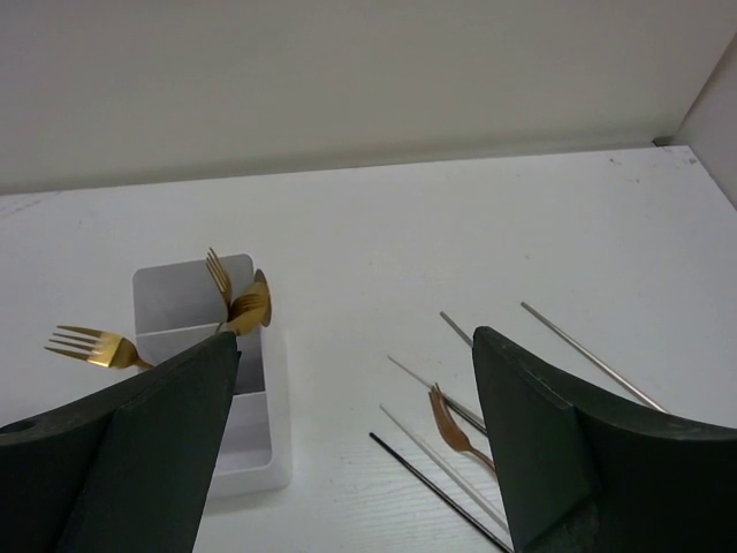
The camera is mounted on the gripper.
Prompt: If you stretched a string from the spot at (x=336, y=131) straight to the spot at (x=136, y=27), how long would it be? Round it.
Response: Around 24 cm

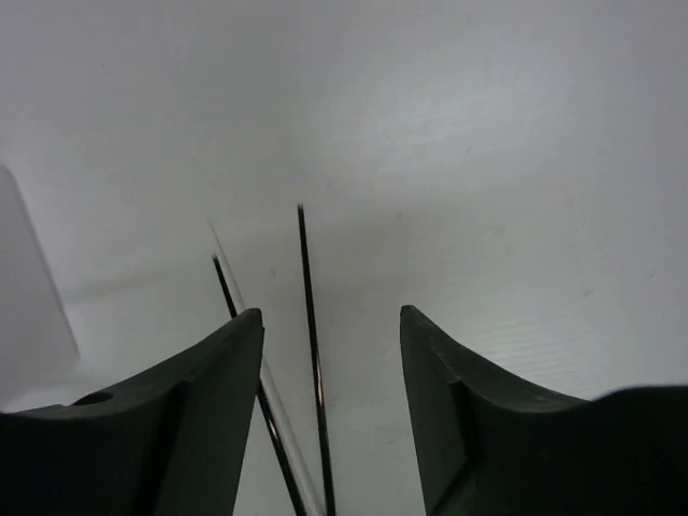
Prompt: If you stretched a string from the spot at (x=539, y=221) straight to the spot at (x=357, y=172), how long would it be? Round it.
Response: Around 11 cm

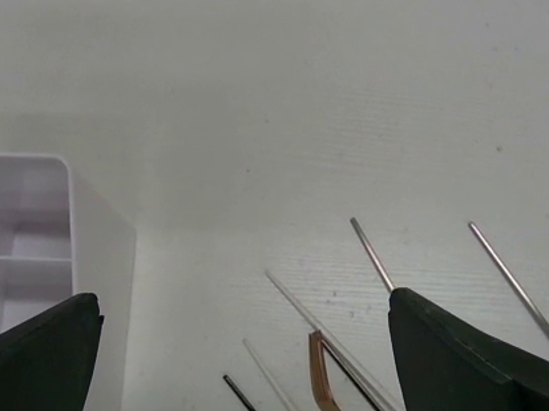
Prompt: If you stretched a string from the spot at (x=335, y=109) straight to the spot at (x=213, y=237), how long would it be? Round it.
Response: Around 13 cm

